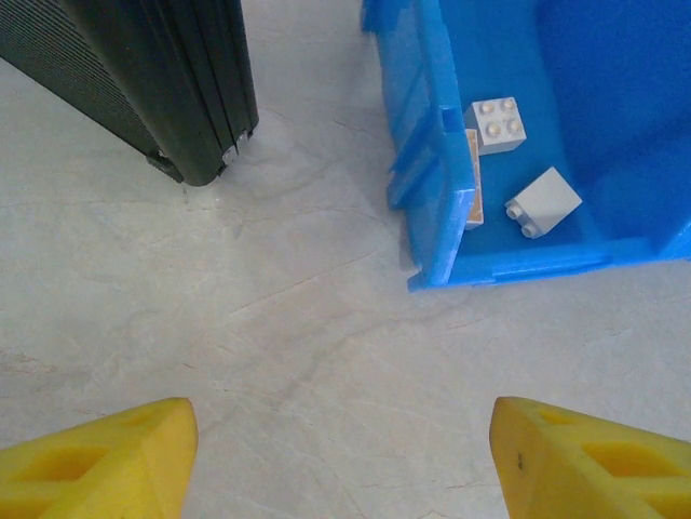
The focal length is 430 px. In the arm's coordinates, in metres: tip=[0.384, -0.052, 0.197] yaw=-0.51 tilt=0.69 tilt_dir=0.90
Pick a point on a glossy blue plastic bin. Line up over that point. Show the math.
Glossy blue plastic bin: pixel (596, 70)
Spot straight below the gripper: (304, 382)
Error right in the image ≈ 0.183 m
Error up in the image ≈ 0.194 m
Image right, in the arm's axes = (cos(yaw), sin(yaw)) = (cos(-0.51), sin(-0.51)) = (0.873, -0.488)
Image up, in the arm's axes = (-sin(yaw), cos(yaw)) = (0.488, 0.873)
Move = error right × image right + error up × image up = 0.183 × (0.873, -0.488) + 0.194 × (0.488, 0.873) = (0.254, 0.080) m
Target = tip + move = (0.384, -0.052) + (0.254, 0.080) = (0.638, 0.028) m
Length of the move = √(0.254² + 0.080²) = 0.266 m
Lined up already (within 0.02 m)? 0.266 ≥ 0.02, so no
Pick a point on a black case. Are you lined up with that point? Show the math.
Black case: pixel (157, 69)
Spot straight below the gripper: (304, 382)
Error right in the image ≈ -0.061 m
Error up in the image ≈ 0.116 m
Image right, in the arm's axes = (cos(yaw), sin(yaw)) = (cos(-0.51), sin(-0.51)) = (0.873, -0.488)
Image up, in the arm's axes = (-sin(yaw), cos(yaw)) = (0.488, 0.873)
Move = error right × image right + error up × image up = -0.061 × (0.873, -0.488) + 0.116 × (0.488, 0.873) = (0.003, 0.131) m
Target = tip + move = (0.384, -0.052) + (0.003, 0.131) = (0.387, 0.079) m
Length of the move = √(0.003² + 0.131²) = 0.131 m
Lined up (within 0.02 m)? 0.131 ≥ 0.02, so no
